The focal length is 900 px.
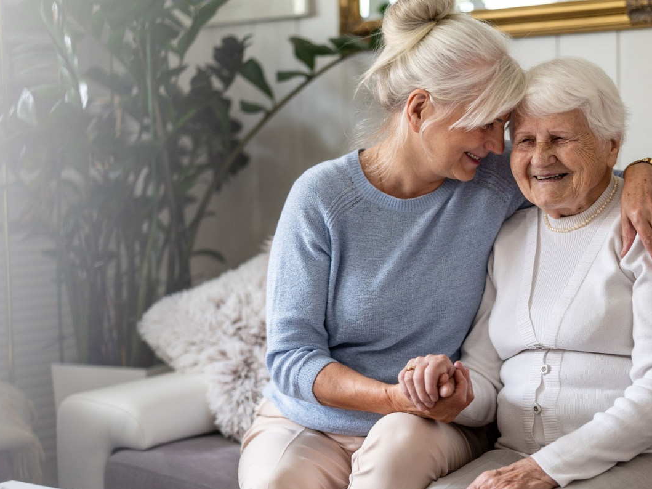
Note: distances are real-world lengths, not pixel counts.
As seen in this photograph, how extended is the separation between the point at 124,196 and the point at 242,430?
769 millimetres

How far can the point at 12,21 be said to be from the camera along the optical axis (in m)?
2.10

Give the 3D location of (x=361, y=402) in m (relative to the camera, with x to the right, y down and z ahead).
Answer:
(0.06, 0.26, 1.47)

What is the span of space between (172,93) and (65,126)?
312 millimetres

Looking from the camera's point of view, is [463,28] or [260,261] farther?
[260,261]

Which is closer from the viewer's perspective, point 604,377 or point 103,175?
point 604,377

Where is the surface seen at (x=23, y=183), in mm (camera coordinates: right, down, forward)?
(-749, -152, 2278)

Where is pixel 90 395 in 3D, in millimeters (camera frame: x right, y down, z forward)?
(-497, 319, 1928)

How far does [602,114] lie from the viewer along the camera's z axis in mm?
1437

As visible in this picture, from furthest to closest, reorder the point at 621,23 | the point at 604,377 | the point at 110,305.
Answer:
1. the point at 110,305
2. the point at 621,23
3. the point at 604,377

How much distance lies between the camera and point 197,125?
8.18 ft

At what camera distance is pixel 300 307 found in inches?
61.0

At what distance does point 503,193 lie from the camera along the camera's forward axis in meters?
1.62

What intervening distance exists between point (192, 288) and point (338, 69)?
2.45ft

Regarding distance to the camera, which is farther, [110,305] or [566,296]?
[110,305]

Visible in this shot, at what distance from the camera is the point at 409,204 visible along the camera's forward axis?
1614 millimetres

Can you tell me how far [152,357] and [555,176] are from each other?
4.37 ft

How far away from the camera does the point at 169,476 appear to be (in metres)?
1.74

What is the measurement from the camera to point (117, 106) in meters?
2.39

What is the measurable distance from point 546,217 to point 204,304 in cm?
85

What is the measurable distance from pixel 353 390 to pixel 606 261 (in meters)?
0.46

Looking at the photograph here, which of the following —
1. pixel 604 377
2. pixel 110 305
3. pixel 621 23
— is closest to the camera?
pixel 604 377

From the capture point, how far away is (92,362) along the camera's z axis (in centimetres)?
239
